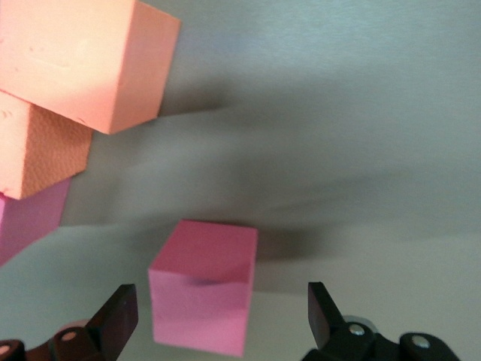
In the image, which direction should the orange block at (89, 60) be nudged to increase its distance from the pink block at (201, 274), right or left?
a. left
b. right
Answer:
a
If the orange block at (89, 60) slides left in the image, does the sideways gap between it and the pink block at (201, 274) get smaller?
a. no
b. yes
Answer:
a
